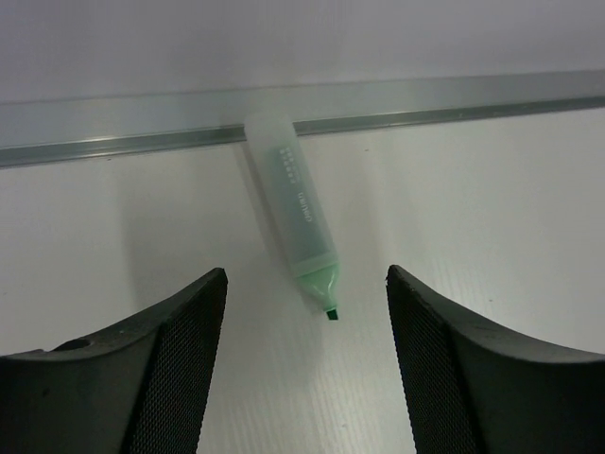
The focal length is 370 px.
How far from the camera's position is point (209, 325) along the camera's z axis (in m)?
0.13

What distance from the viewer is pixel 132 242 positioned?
0.16 m

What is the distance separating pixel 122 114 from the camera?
0.584 ft

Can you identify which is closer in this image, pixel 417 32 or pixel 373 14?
pixel 373 14

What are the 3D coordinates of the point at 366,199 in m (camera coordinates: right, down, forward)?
(0.030, -0.016, 0.194)

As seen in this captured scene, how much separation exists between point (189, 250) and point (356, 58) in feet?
0.43

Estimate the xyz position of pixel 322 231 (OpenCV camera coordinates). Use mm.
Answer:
(7, 1, 174)

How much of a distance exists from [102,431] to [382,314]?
14.3cm

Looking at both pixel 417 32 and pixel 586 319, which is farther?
pixel 586 319

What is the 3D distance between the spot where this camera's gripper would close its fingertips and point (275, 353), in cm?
4.5

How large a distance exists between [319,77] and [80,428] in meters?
0.19

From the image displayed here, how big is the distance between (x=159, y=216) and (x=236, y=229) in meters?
0.03

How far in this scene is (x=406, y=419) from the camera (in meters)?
0.18

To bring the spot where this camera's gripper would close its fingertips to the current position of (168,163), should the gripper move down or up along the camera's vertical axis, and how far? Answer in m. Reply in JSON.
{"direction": "up", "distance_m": 0.048}

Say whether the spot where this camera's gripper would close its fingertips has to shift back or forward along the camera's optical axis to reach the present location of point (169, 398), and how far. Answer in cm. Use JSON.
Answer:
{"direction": "back", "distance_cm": 5.8}

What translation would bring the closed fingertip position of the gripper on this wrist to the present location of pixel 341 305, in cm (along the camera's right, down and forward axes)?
(1.8, 1.9, 3.2)

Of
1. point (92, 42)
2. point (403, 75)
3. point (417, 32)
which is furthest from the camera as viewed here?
point (403, 75)

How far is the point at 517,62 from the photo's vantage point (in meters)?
0.24

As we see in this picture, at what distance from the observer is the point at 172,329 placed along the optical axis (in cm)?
9.3

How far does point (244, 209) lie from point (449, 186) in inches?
4.60

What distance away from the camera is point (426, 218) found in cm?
20.3

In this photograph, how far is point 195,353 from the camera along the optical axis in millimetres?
111

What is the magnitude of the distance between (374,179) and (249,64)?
8.6 centimetres

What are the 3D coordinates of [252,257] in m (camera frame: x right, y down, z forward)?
(-0.026, 0.013, 0.172)

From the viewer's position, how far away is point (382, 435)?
0.585ft

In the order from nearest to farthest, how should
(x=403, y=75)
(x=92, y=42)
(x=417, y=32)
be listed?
(x=92, y=42) → (x=417, y=32) → (x=403, y=75)

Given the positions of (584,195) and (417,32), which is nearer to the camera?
(417,32)
